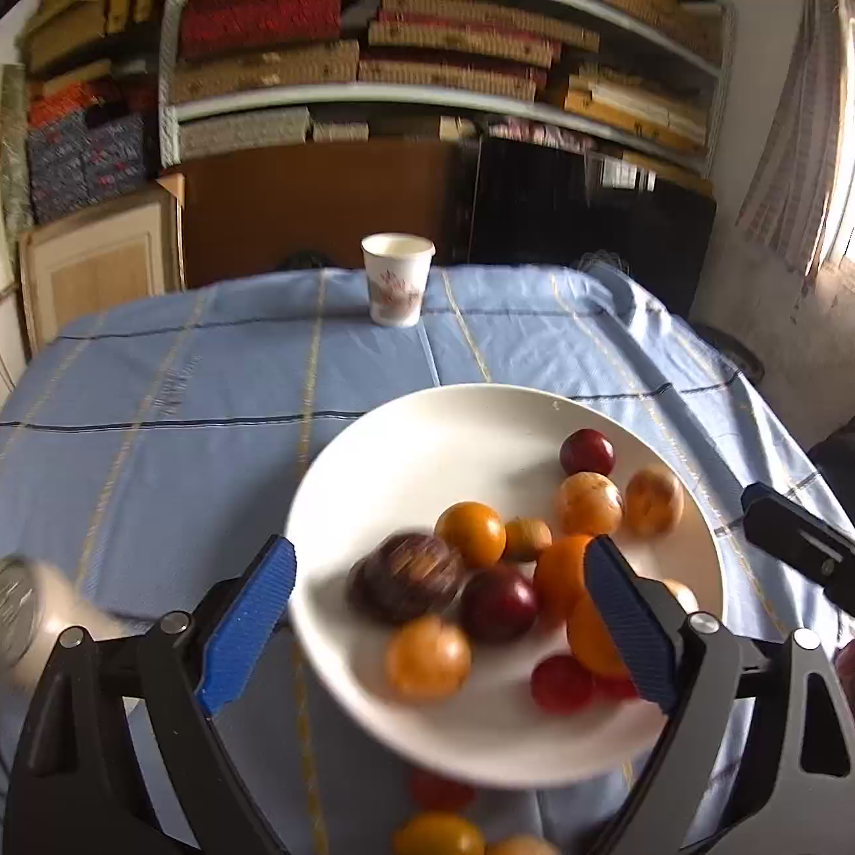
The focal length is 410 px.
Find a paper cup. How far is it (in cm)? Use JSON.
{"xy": [395, 259], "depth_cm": 35.6}
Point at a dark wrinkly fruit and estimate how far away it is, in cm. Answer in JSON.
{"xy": [410, 577], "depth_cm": 16.5}
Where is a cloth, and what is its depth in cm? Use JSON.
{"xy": [146, 452], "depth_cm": 25.5}
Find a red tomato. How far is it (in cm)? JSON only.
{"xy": [563, 686], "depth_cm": 14.7}
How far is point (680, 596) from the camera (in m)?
0.169
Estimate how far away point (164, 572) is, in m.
0.193
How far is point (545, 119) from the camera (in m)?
0.964
